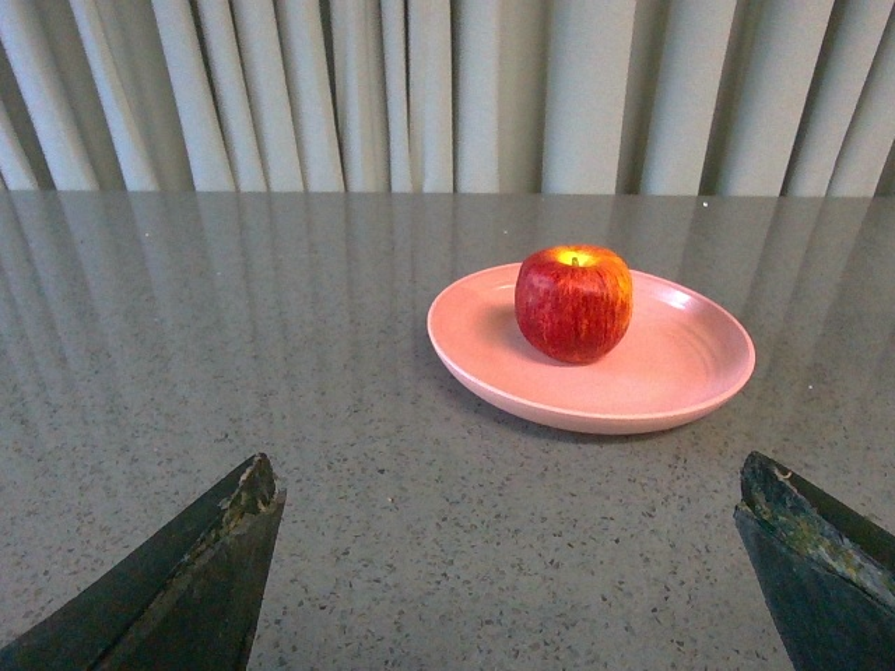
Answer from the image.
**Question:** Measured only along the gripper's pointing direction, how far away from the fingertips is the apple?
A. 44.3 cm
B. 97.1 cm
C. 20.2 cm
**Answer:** C

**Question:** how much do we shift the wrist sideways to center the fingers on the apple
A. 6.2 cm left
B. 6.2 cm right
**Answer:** B

